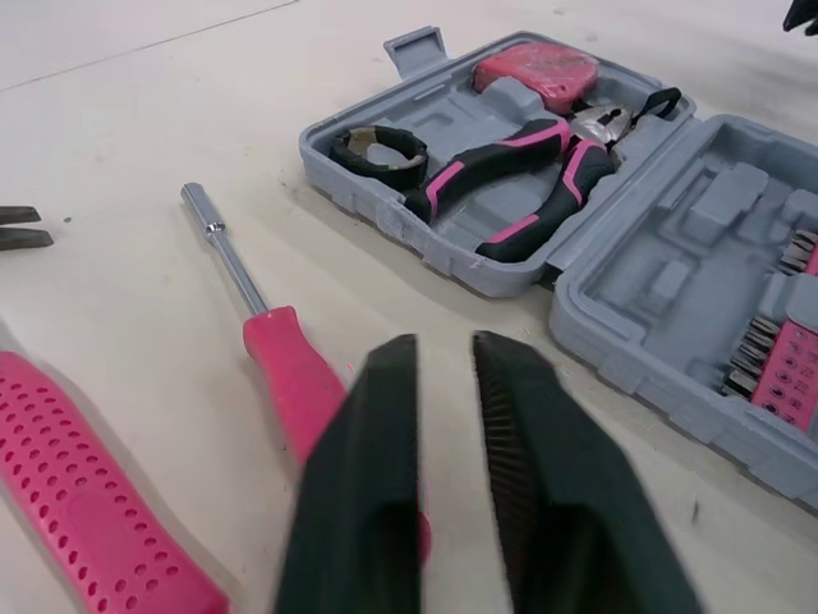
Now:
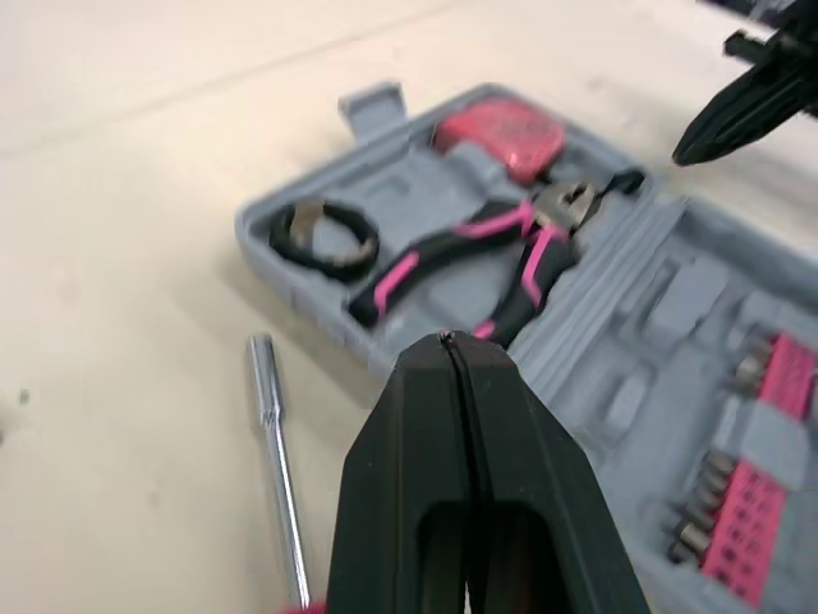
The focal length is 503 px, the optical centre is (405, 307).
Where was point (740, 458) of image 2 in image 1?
[785, 320]
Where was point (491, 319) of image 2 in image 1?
[535, 214]
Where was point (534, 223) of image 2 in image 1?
[573, 137]
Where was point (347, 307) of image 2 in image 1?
[402, 202]
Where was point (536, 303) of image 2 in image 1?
[577, 201]
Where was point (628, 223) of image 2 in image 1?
[664, 137]
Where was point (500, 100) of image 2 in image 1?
[533, 44]
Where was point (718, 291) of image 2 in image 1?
[759, 190]
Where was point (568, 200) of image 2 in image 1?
[603, 121]
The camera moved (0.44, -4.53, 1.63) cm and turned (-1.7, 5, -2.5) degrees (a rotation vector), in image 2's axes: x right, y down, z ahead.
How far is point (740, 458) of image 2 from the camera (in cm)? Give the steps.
Match in image 1: (785, 320)
Lens distortion: too large to triangulate
Depth by eye ≈ 16.3 cm
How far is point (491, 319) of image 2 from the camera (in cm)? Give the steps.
Match in image 1: (535, 214)
Lens distortion: small
Without the rotation = (535, 214) rotated by (1.7, -5, 2.5) degrees = (494, 205)
Disparity in y = 205 - 319 = -114 px
Pixels from centre = 205 - 307 = -102 px
Depth = (focal length · move down - pixels from centre · move ahead) / disparity = (503 · (-4.53) - (-102) · 1.63) / (-114) = (-2278.59 - (-166.26)) / (-114) = -2112.33 / (-114) = 18.5 cm
